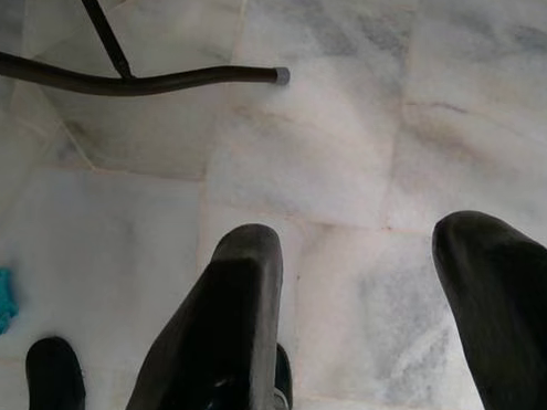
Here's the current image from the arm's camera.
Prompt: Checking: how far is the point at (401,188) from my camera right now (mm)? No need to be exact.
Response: Approximately 670mm.

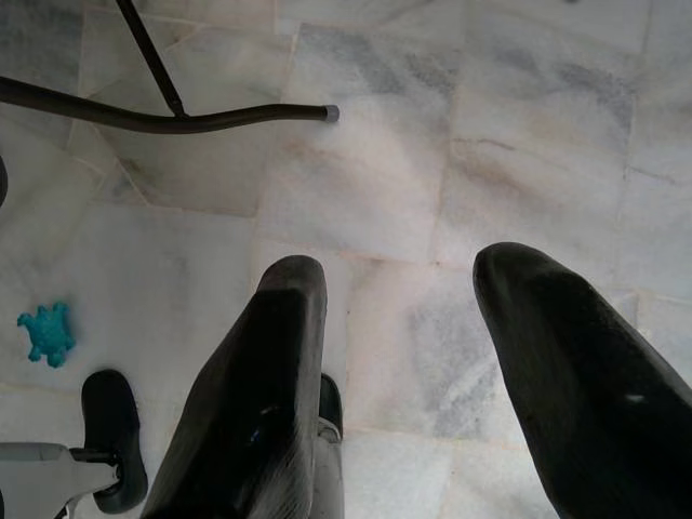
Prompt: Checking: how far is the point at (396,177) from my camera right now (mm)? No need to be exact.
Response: Approximately 685mm.

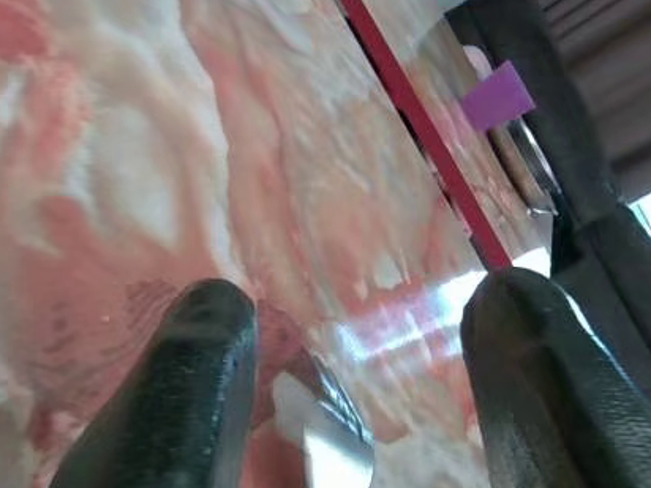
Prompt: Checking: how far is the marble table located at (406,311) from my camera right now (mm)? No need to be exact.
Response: Approximately 288mm.

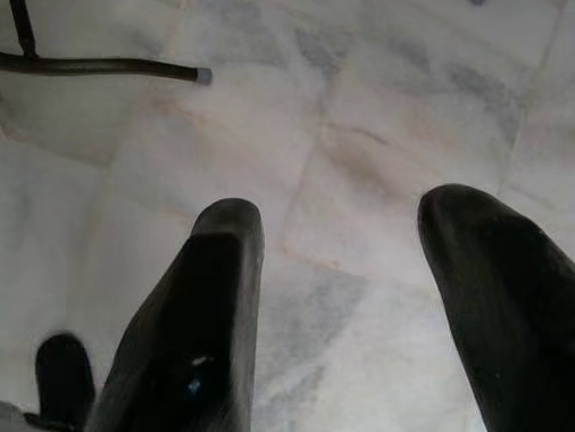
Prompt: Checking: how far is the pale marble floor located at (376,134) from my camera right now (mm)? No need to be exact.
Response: Approximately 693mm.

